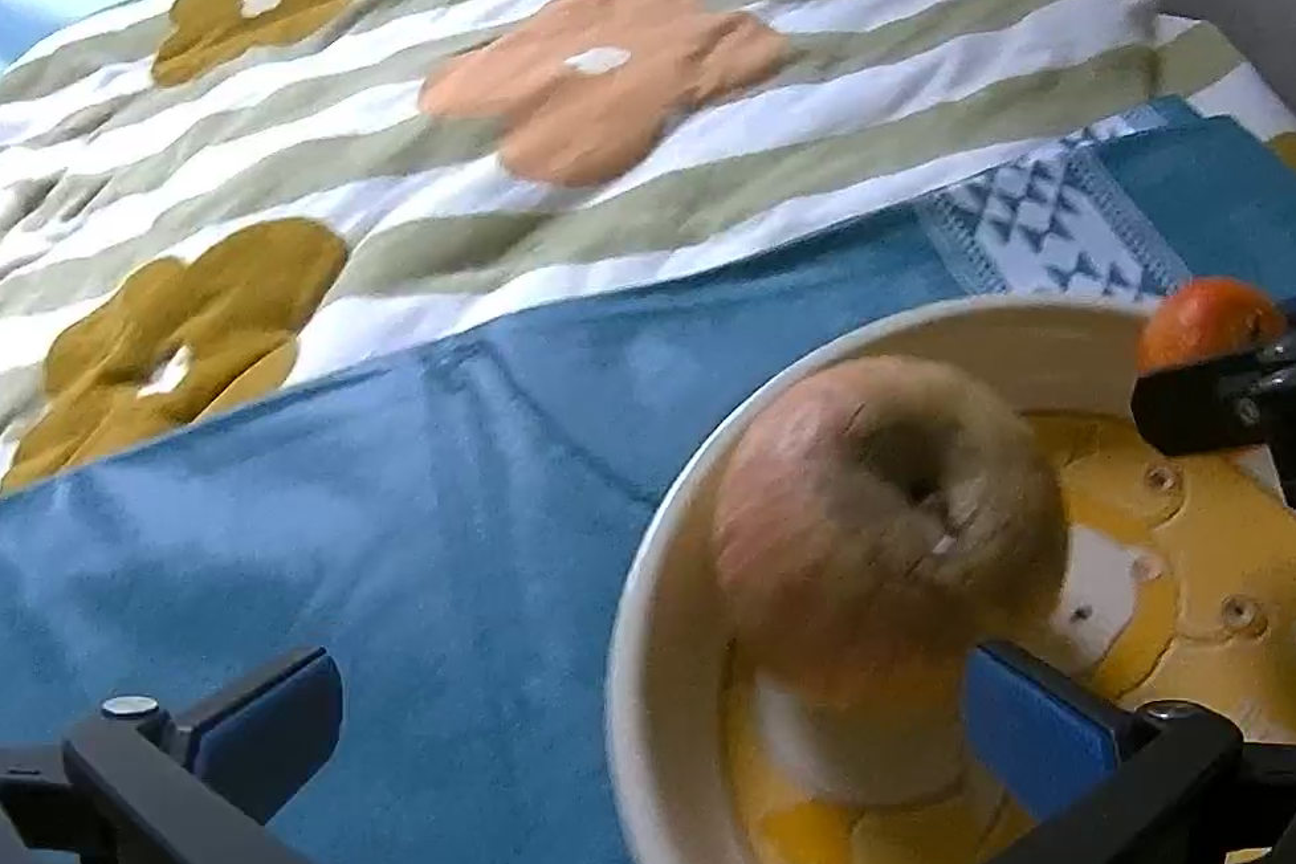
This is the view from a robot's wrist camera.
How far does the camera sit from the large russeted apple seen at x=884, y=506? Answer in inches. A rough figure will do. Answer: 7
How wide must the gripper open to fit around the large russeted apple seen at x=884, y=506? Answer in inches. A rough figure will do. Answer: 3
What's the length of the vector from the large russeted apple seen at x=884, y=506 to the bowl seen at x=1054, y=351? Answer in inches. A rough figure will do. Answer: 4
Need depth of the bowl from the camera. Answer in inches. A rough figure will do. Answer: 10
